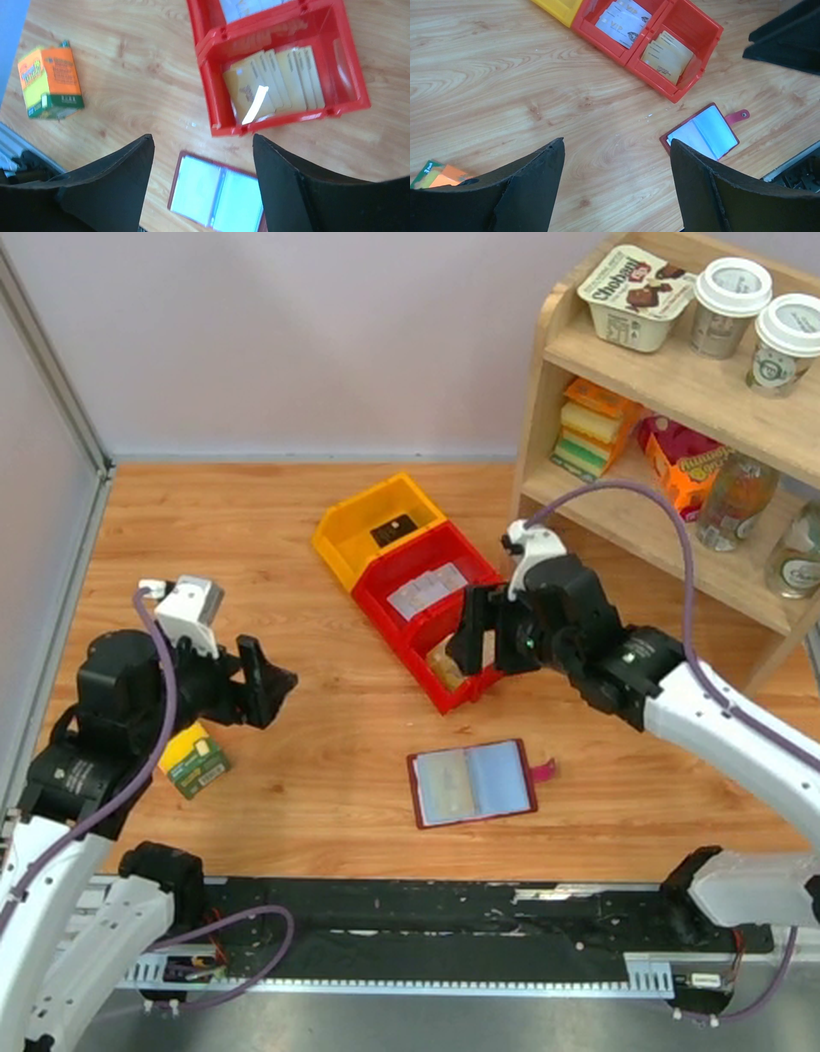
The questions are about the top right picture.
Question: Tell me how much farther the gripper must advance to line up with the card holder at (702, 131).
Answer: about 16.3cm

Question: How far should the hand move laterally to line up with the card holder at (702, 131)?
Answer: right 17.0cm

